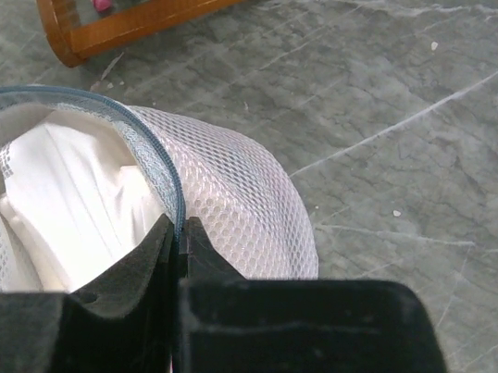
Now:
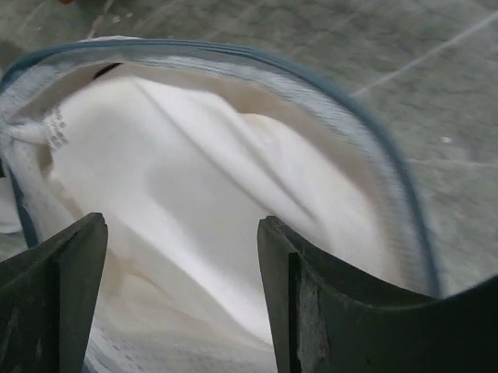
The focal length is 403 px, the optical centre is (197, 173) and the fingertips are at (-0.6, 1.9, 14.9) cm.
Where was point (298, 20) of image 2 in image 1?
[264, 98]
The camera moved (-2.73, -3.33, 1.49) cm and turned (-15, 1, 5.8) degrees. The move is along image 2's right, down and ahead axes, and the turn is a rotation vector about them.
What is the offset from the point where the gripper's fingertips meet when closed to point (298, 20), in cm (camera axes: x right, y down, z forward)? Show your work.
Same point in image 1: (264, 98)
Lens distortion: small
Corrected for the turn = (264, 98) rotated by (15, -1, -5.8) degrees = (248, -26)
Shift in x = 248 − 298 = -50 px
Pixels from centre = 248 − 197 = 51 px
Depth = (focal length × move right − pixels from centre × move ahead) ÷ shift = (403 × (-2.73) − 51 × 1.49) ÷ (-50) = (-1100.19 − 75.99) ÷ (-50) = -1176.18 ÷ (-50) = 23.5 cm
Right of the camera = (x − centre x) × depth ÷ focal length = (298 − 197) × 23.5 ÷ 403 = 5.9 cm
Down from the camera = (y − centre y) × depth ÷ focal length = (20 − 173) × 23.5 ÷ 403 = -8.9 cm
Offset = (right, down, depth) − fingertips = (5.9, -8.9, 23.5) − (-0.6, 1.9, 14.9) = (6.5, -10.8, 8.6) cm
Between the fingers? no
